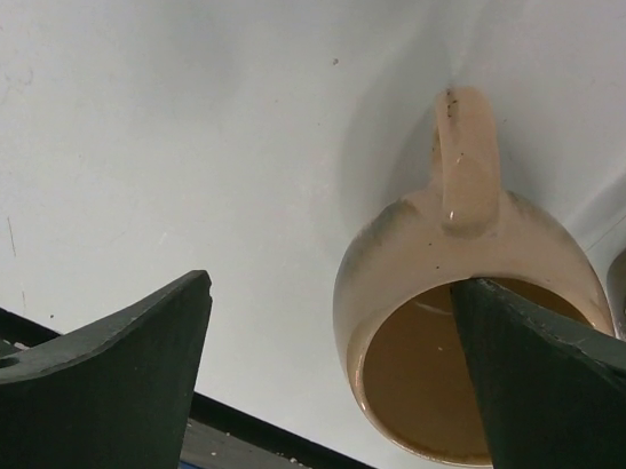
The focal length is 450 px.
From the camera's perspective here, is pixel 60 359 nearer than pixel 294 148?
Yes

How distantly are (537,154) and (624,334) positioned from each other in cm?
9.0

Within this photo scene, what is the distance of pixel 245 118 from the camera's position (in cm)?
19.6

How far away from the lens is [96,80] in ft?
0.636

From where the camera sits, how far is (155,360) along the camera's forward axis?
0.106 metres

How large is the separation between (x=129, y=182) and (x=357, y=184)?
0.110 meters

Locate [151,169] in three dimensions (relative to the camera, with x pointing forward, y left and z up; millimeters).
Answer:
(216, 77, 31)

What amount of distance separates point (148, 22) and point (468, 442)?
21.0cm

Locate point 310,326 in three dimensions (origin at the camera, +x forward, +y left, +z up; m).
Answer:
(0.264, 0.001, -0.054)

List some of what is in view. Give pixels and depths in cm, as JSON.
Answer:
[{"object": "tan mug", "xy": [420, 271], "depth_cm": 14.0}, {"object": "bench", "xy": [135, 100], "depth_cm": 19.7}]

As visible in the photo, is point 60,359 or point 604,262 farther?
point 604,262

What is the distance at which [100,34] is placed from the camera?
7.21 inches

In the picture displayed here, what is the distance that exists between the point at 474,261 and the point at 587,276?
0.150 feet

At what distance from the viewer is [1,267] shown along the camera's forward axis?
0.260 meters

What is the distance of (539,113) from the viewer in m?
0.182

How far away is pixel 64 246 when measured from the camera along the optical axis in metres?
0.247

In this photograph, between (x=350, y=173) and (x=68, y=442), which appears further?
(x=350, y=173)

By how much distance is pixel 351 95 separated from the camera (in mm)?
186
